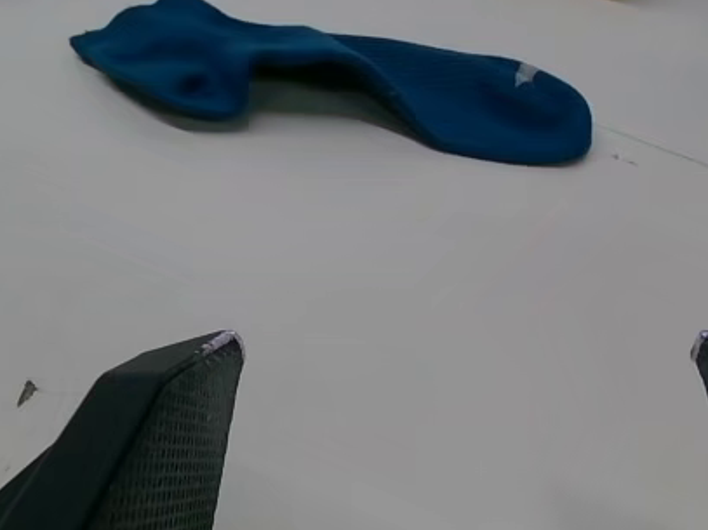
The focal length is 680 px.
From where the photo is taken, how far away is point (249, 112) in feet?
0.831

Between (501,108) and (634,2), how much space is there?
8.78 inches

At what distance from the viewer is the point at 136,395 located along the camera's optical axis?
0.240ft

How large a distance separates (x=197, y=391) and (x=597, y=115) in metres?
0.261

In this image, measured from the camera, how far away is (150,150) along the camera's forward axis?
0.228 metres

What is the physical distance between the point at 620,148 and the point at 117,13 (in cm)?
22.1

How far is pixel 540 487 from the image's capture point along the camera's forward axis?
0.146m

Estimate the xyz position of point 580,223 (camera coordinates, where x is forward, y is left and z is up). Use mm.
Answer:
(232, -78, 14)

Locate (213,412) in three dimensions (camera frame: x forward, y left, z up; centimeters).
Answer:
(9.2, 1.9, -2.0)

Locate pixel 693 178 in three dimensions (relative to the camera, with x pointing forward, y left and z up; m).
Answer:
(0.268, -0.138, 0.036)

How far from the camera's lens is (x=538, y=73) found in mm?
291

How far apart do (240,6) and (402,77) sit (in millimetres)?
94

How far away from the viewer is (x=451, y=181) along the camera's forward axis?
240 millimetres

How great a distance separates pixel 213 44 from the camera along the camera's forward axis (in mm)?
269

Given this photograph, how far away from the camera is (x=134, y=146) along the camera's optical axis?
22.8 cm

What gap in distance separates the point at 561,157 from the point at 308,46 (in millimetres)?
105

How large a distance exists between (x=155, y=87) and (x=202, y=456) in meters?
0.186

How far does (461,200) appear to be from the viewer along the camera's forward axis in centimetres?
23.2
